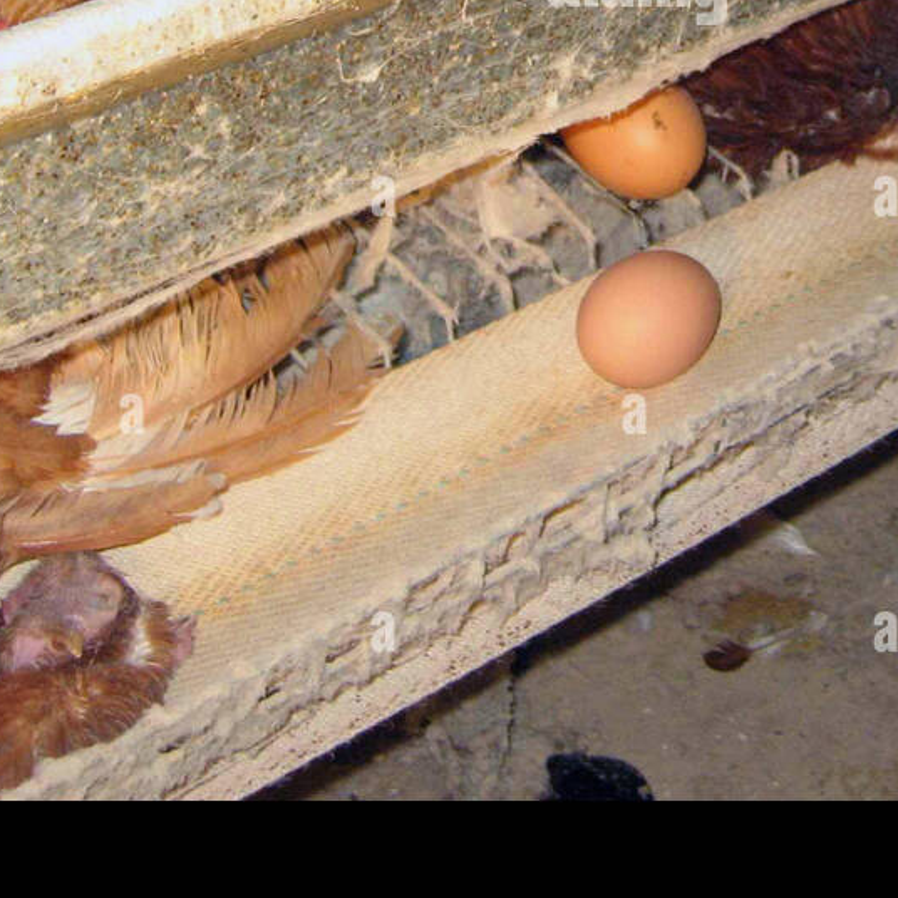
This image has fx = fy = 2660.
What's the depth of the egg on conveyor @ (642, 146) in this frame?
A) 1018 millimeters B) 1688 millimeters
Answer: A)
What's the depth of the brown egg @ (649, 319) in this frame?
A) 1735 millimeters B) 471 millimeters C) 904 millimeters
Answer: C)
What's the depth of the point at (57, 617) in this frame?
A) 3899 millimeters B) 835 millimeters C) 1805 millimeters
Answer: B)
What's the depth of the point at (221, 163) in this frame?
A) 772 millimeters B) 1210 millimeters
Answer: A)
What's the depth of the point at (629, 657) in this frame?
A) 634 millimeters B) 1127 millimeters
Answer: B)
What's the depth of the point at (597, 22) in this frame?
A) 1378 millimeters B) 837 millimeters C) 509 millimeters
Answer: B)
